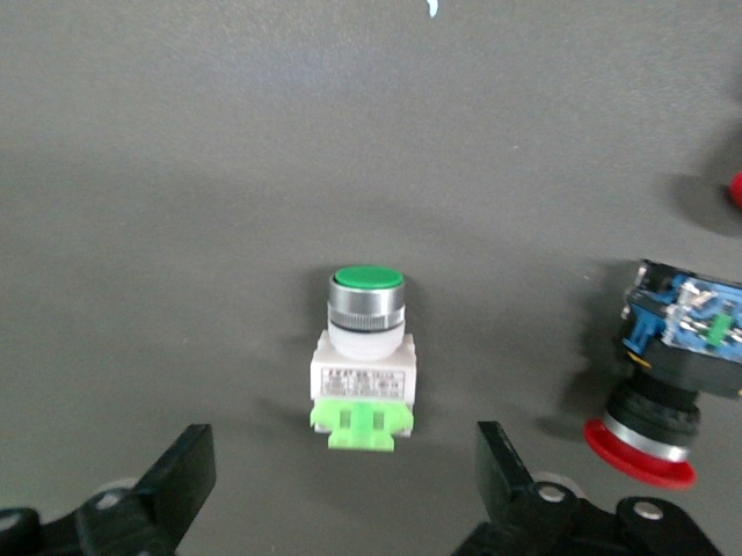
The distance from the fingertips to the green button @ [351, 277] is 6 centimetres.
